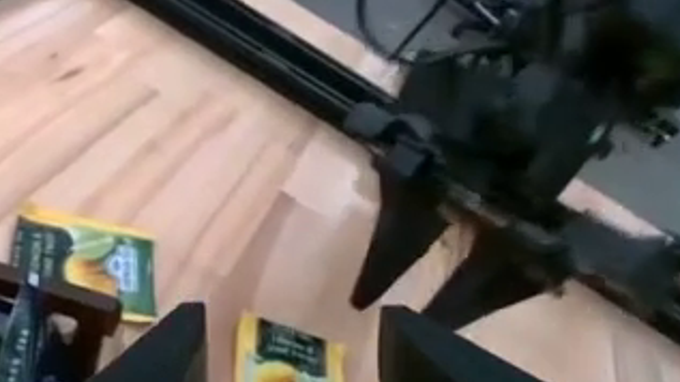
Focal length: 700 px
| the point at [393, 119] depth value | 38.3 cm |
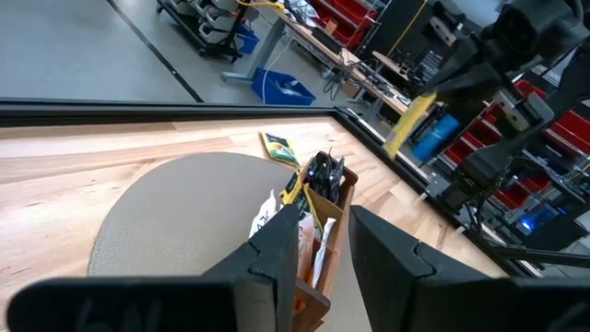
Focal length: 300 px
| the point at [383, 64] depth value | 390.3 cm |
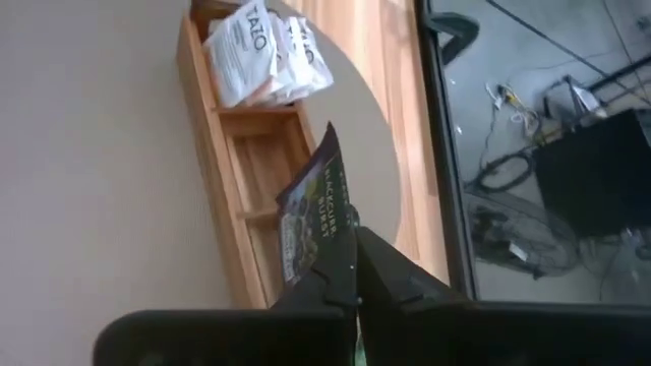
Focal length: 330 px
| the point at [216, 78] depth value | 24.3 cm |
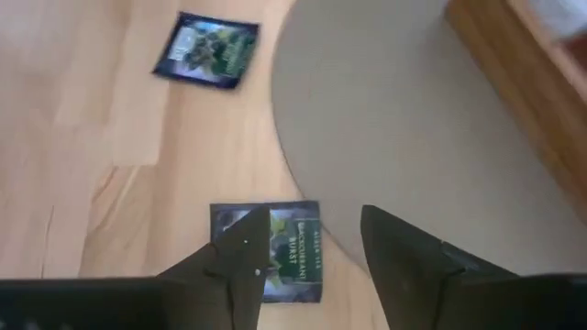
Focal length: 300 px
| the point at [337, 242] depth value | 20.0 cm |
